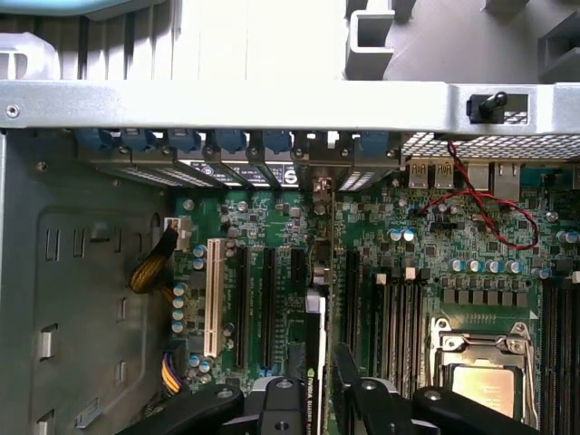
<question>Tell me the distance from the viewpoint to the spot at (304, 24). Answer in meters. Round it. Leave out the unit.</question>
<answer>0.29</answer>
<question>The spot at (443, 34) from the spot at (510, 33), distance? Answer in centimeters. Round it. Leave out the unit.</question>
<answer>5</answer>
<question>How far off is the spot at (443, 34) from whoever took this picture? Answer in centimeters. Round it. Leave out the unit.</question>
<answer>28</answer>
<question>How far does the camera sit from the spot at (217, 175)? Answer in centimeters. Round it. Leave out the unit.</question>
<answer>21</answer>
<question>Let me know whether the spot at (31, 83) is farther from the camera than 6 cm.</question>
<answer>yes</answer>
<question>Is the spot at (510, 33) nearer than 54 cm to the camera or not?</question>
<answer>yes</answer>
